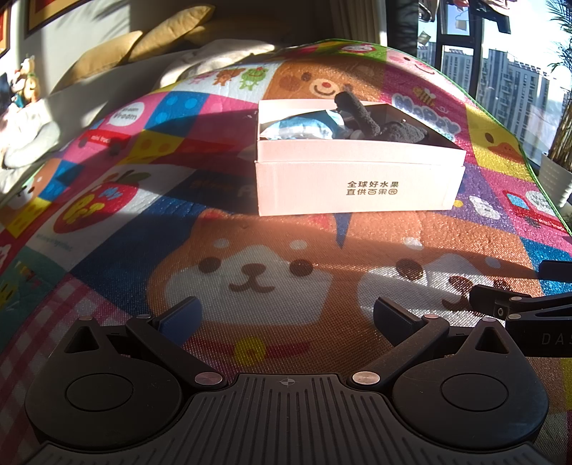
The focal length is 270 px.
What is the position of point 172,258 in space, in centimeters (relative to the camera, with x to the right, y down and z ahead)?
(-8.6, 1.7, 18.8)

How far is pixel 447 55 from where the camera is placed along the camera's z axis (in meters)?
2.130

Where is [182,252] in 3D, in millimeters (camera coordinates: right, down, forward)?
(-80, 13, 194)

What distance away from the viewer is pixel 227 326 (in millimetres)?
144

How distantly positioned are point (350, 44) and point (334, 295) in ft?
2.198

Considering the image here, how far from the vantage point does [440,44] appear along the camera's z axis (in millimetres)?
2111

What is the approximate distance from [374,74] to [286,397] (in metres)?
0.526

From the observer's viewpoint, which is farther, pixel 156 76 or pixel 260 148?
pixel 156 76

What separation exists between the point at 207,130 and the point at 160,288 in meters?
0.319

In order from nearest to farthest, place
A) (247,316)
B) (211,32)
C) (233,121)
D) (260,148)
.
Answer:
(247,316) < (260,148) < (233,121) < (211,32)

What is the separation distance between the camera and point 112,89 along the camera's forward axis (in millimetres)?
833

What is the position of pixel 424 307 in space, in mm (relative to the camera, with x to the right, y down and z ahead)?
(89, 46, 153)

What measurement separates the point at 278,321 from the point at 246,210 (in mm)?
120

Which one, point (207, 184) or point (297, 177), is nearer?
point (297, 177)

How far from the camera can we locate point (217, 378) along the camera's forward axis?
0.202 feet

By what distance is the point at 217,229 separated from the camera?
218mm

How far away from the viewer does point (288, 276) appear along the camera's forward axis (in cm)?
17.7

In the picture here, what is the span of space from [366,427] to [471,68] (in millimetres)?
3058

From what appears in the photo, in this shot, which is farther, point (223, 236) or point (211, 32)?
point (211, 32)

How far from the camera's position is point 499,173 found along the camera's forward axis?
13.33 inches

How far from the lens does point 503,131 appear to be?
0.395 m

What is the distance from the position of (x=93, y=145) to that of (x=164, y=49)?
2.387 ft

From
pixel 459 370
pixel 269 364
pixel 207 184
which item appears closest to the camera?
pixel 459 370
